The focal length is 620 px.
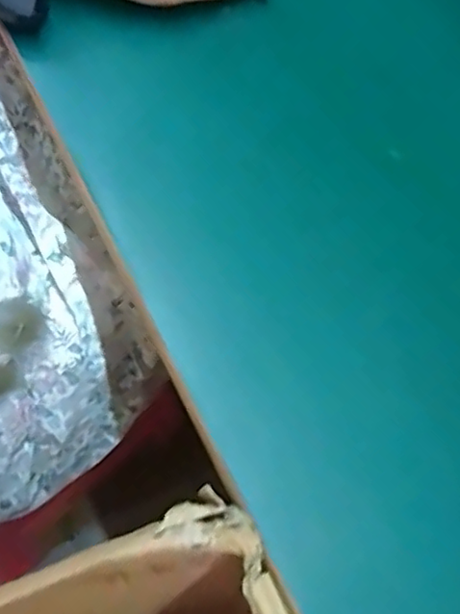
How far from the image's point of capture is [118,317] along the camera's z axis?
1.612ft

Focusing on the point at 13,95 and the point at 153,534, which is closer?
the point at 153,534

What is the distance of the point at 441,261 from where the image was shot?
17.93 inches

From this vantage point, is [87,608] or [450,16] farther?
[87,608]

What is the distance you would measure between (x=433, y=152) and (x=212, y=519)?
0.310m

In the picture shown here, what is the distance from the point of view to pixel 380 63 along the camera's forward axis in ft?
1.561

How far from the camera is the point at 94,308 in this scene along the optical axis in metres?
0.480

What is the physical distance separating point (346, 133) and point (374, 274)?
0.109 m

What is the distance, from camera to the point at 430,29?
477 mm

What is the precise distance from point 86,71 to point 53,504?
2.170ft

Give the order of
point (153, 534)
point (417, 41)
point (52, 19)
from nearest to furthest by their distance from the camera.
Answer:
point (153, 534)
point (52, 19)
point (417, 41)

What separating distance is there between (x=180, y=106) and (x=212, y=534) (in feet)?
1.016

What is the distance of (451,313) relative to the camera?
0.450 meters

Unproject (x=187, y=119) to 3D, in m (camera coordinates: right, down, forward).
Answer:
(-0.033, -0.142, 0.461)

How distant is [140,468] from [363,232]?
66.2 centimetres

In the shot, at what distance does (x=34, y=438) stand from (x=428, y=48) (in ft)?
1.378

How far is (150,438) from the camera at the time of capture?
3.390 ft

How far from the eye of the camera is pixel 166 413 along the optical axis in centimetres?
105.8

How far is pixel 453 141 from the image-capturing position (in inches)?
17.83

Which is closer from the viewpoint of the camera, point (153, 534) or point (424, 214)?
point (153, 534)

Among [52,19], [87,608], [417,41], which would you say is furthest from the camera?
[87,608]

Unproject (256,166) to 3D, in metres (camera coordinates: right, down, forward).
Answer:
(0.020, -0.107, 0.472)

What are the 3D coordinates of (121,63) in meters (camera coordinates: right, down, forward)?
(-0.080, -0.180, 0.443)
